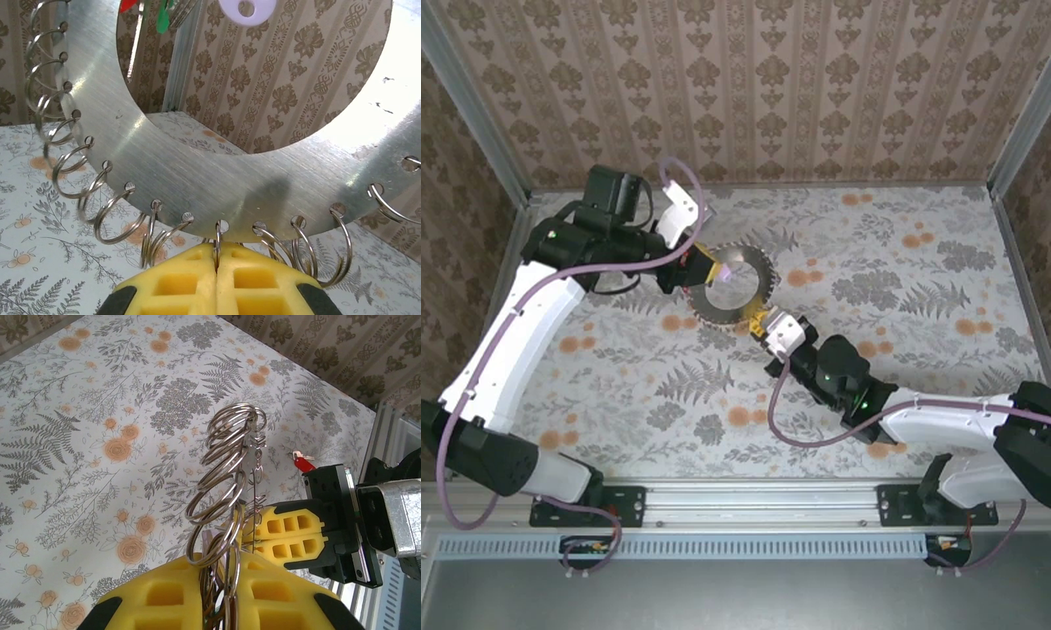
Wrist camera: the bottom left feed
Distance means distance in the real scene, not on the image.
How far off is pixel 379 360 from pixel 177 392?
19.73 inches

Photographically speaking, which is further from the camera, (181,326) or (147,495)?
(181,326)

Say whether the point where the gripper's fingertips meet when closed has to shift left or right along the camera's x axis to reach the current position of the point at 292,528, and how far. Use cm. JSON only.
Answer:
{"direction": "right", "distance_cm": 6.1}

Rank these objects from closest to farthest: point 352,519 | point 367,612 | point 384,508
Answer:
point 384,508
point 352,519
point 367,612

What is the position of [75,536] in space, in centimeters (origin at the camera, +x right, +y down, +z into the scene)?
(-19.9, 9.3, 37.0)

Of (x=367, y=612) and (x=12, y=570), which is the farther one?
(x=367, y=612)

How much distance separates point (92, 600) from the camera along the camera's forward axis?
0.34 meters

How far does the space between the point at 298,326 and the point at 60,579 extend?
0.74 m

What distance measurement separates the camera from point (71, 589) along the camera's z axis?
13.42 inches

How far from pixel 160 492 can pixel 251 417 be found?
1.142ft

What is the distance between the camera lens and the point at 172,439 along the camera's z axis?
0.48m

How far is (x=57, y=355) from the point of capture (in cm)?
50.1

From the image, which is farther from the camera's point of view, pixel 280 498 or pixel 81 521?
pixel 280 498

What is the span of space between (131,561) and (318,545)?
0.28m

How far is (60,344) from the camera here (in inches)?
20.23

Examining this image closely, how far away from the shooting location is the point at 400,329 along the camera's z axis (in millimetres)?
557

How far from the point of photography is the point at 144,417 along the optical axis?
1.599 feet

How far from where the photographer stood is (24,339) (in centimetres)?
50.4

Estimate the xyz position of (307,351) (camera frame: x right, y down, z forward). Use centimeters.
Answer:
(25.8, -32.9, 68.8)

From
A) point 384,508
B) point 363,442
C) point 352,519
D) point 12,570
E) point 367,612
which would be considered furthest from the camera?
point 363,442

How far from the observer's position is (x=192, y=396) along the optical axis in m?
0.54

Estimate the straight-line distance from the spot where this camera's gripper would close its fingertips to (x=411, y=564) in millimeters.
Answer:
124

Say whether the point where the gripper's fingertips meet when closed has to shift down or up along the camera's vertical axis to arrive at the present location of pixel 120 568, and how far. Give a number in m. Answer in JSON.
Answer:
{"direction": "down", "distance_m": 0.104}

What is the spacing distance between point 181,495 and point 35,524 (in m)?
0.22

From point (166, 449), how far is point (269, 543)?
0.31 metres

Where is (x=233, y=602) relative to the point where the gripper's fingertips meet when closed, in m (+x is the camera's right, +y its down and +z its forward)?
(0.003, -0.002, -0.030)

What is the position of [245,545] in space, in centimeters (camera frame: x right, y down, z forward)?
(2.6, 5.8, 20.3)
